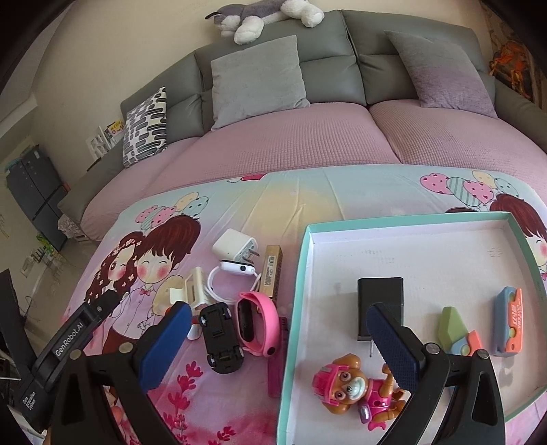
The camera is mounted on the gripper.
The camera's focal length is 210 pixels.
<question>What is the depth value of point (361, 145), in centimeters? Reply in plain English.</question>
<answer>The range from the camera to point (361, 145) is 40.0cm.</answer>
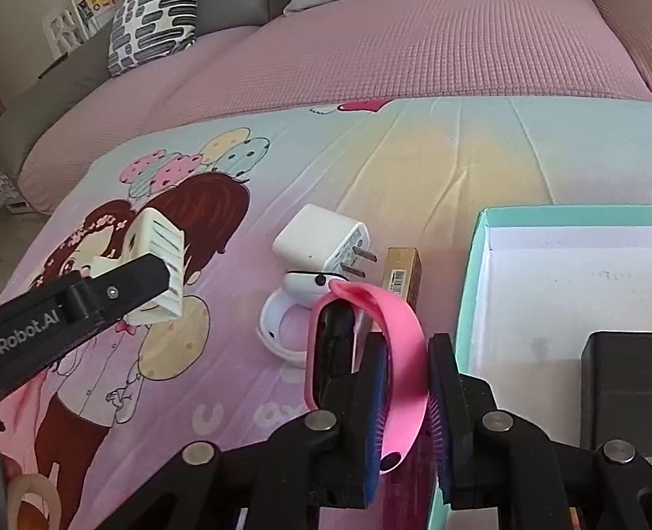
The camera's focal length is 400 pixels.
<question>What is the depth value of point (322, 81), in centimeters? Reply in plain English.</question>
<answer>The range from the camera to point (322, 81) is 44.6cm.</answer>
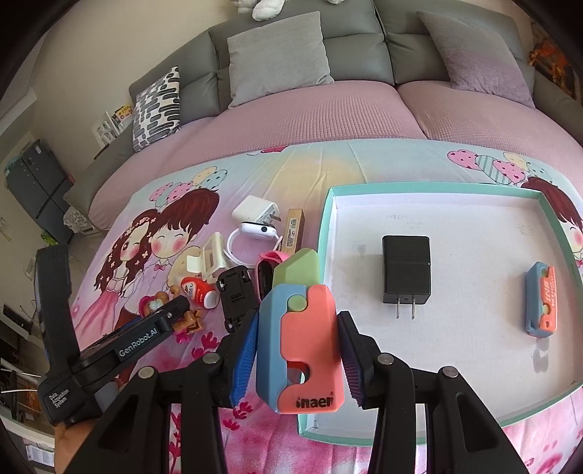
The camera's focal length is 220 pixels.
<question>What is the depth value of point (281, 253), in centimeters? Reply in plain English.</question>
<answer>The range from the camera to point (281, 253) is 19.8cm.</answer>
